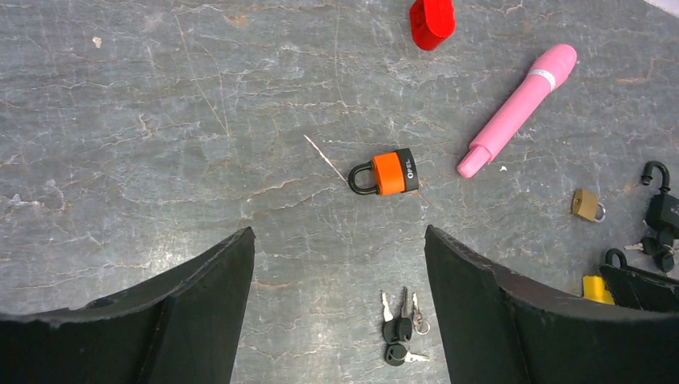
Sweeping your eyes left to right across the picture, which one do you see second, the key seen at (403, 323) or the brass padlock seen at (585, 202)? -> The brass padlock
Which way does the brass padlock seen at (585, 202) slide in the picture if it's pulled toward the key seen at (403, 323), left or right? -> Left
